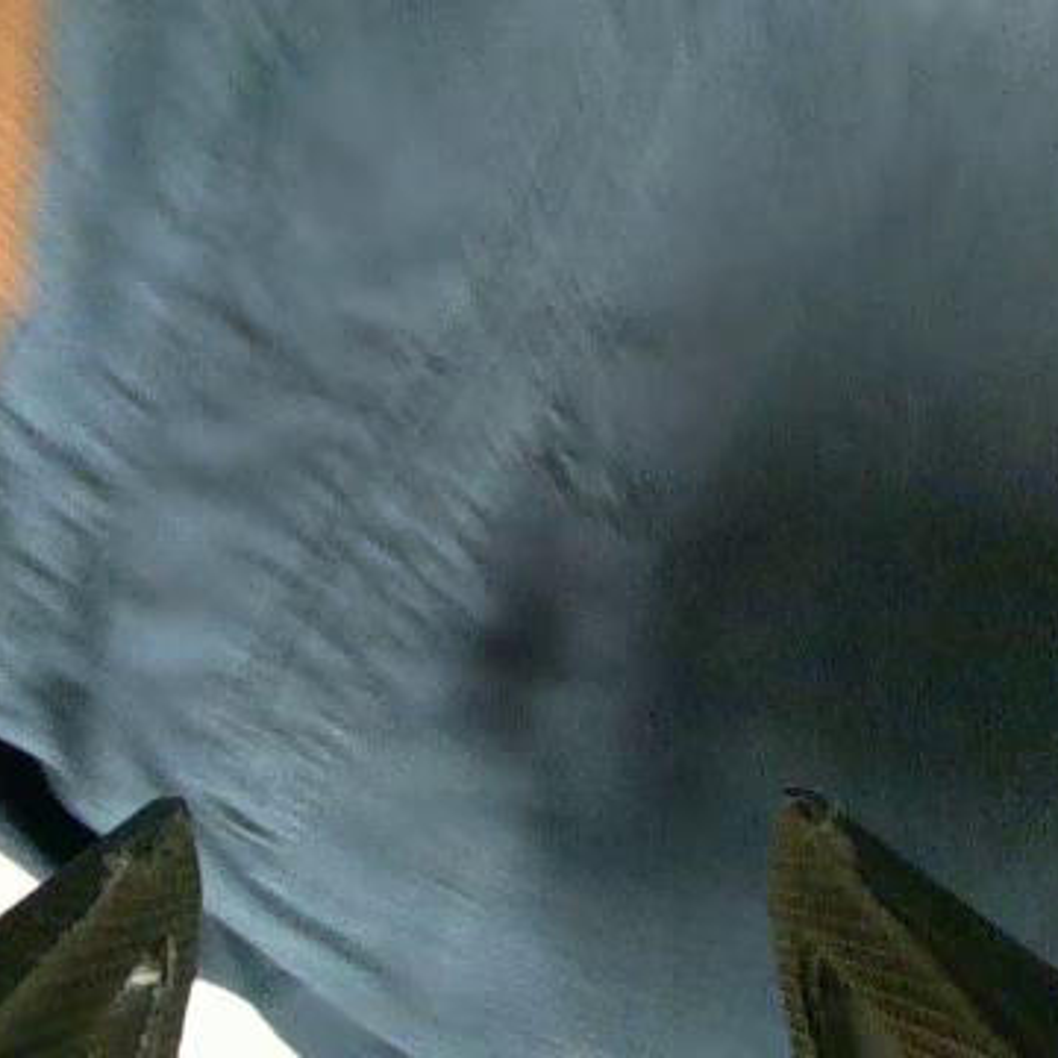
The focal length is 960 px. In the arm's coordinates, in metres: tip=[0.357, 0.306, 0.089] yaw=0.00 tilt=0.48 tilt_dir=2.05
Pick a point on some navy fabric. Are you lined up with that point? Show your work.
Navy fabric: pixel (697, 407)
Going straight down, the gripper lands at: (593, 695)
Gap right in the image: about 0.021 m
Gap up in the image: about 0.057 m
Image right, in the arm's axes = (cos(yaw), sin(yaw)) = (cos(0.00), sin(0.00)) = (1.000, 0.000)
Image up, in the arm's axes = (-sin(yaw), cos(yaw)) = (0.000, 1.000)
Move = gap right * image right + gap up * image up = 0.021 * (1.000, 0.000) + 0.057 * (0.000, 1.000) = (0.021, 0.057) m
Target = tip + move = (0.357, 0.306) + (0.021, 0.057) = (0.378, 0.363) m
Distance to move = sqrt(0.021^2 + 0.057^2) = 0.061 m
Lined up (within 0.02 m)? 0.061 >= 0.02, so no
